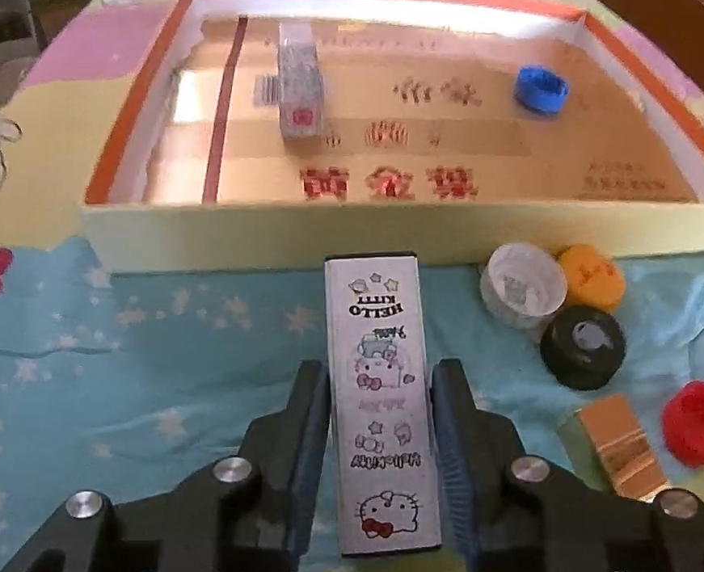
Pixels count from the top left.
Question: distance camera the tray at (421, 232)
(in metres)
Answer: 0.166

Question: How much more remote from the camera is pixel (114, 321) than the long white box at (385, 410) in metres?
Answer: 0.038

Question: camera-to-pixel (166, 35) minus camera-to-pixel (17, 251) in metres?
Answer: 0.068

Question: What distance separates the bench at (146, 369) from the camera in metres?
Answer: 0.146

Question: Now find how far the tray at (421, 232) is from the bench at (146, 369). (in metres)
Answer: 0.101

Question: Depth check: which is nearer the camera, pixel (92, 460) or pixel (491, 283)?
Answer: pixel (92, 460)

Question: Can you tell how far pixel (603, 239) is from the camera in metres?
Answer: 0.181

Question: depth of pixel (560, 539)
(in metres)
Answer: 0.062

